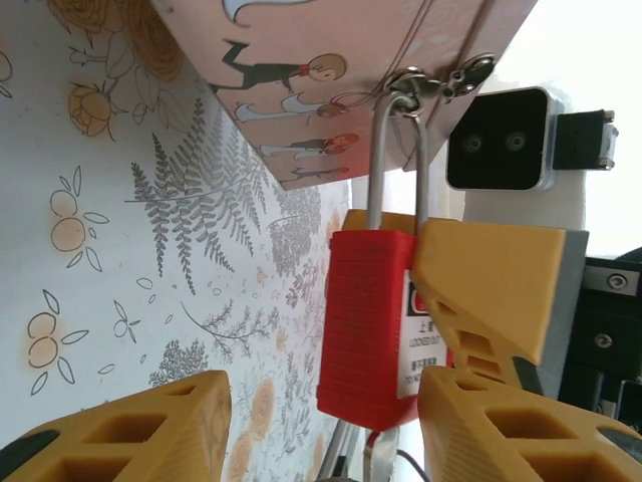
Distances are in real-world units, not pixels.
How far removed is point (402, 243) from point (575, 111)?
4.77 inches

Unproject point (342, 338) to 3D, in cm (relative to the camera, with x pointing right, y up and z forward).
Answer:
(0.6, -2.3, 9.4)

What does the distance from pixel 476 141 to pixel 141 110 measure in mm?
143

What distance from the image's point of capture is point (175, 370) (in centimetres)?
18.2

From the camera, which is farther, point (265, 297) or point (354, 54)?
point (265, 297)

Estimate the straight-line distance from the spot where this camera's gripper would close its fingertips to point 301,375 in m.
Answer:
0.289

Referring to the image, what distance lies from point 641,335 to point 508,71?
2.072 ft

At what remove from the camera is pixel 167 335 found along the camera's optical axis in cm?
17.7

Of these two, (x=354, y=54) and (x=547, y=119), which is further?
(x=547, y=119)

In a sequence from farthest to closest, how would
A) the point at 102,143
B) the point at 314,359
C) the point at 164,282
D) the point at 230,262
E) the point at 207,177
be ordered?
1. the point at 314,359
2. the point at 230,262
3. the point at 207,177
4. the point at 164,282
5. the point at 102,143

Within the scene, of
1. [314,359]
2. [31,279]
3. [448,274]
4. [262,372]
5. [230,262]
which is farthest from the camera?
[314,359]

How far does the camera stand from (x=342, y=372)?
9.2 cm

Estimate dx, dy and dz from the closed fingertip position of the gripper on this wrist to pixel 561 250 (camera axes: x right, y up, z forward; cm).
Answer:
(5.7, 3.3, 0.0)

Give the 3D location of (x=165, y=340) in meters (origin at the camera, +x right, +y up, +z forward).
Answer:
(-0.068, -0.044, 0.176)

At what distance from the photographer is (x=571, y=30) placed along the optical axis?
0.597m

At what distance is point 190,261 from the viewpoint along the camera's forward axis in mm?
195

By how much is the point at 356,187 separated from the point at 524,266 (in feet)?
1.875

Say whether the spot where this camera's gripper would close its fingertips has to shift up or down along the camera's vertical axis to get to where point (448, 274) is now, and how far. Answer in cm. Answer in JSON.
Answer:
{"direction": "up", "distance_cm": 2.7}

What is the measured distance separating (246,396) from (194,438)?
195mm

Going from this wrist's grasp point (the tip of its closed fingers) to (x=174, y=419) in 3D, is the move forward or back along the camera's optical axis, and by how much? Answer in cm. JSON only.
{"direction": "back", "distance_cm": 2.5}

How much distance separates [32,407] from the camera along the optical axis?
0.116 metres

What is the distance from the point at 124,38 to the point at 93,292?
9.9 centimetres

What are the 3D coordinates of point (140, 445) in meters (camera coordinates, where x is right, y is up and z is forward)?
(-0.027, -0.032, 0.061)

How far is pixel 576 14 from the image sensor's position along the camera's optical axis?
0.593 metres

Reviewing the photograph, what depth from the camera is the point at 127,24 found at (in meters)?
0.155

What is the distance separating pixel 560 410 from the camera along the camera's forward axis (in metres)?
0.068

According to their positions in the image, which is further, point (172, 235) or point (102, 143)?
point (172, 235)
